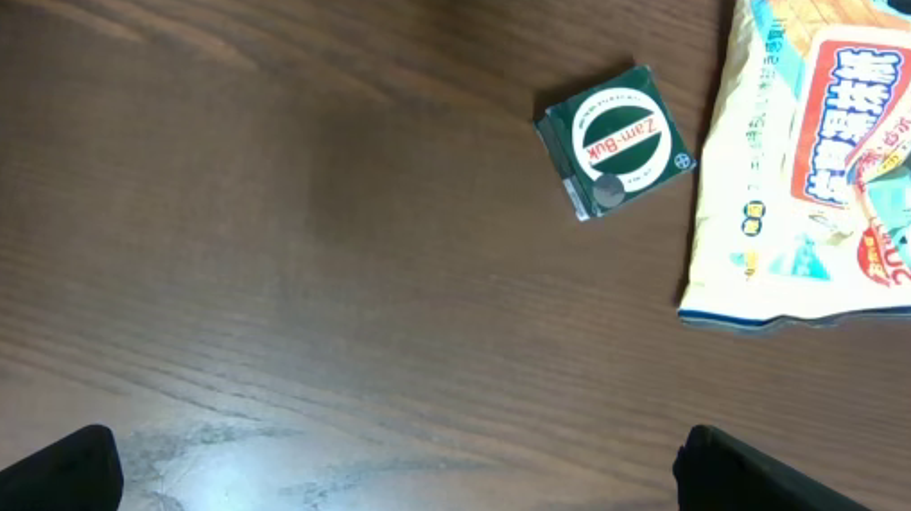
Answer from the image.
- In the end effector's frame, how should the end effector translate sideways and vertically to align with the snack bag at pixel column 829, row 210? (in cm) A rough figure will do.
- 22 cm right; 4 cm down.
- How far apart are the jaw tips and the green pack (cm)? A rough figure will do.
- 26 cm.
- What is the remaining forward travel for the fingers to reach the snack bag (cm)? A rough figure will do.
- 21 cm.
